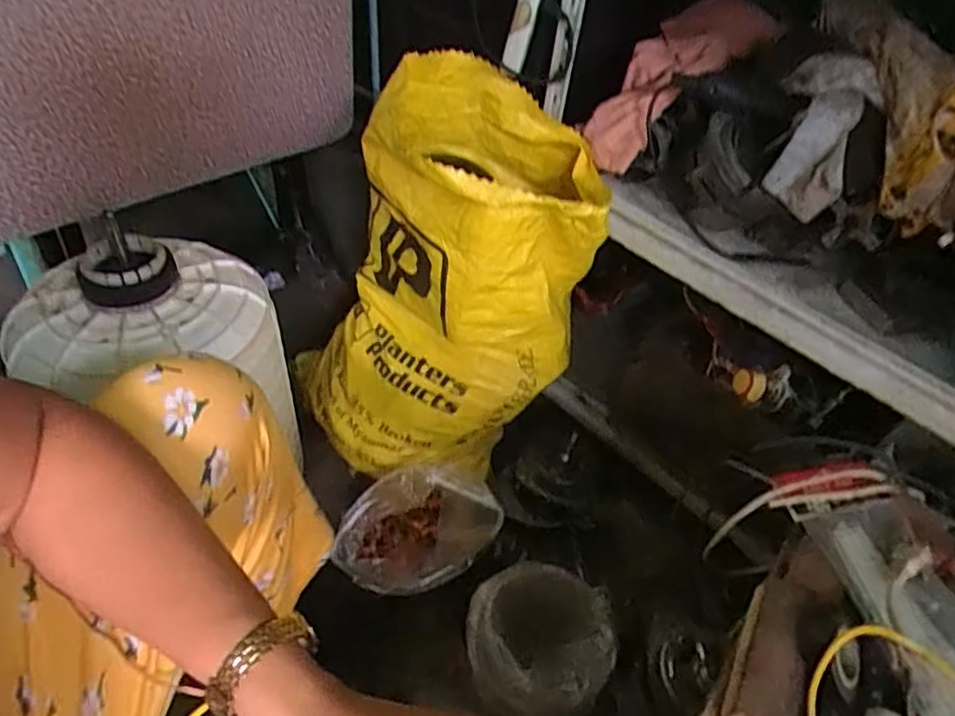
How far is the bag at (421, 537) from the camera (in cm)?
76.1
